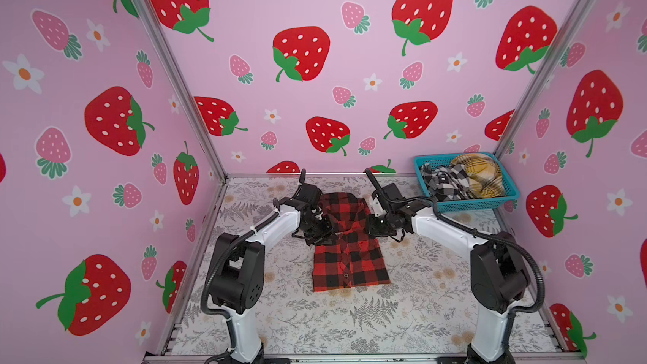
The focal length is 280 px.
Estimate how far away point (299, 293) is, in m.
0.903
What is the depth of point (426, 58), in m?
0.894
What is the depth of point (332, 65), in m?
0.909
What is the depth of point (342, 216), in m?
1.078
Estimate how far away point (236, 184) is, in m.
1.207
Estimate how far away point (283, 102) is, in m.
1.005
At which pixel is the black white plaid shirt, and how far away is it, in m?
(451, 183), 1.076 m
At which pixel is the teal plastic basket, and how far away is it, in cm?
(470, 181), 110.2 cm
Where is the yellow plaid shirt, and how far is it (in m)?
(485, 178), 1.087 m
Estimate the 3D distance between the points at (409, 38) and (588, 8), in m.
0.476
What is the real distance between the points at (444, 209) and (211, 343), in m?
0.906
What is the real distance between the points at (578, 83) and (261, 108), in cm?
99.9
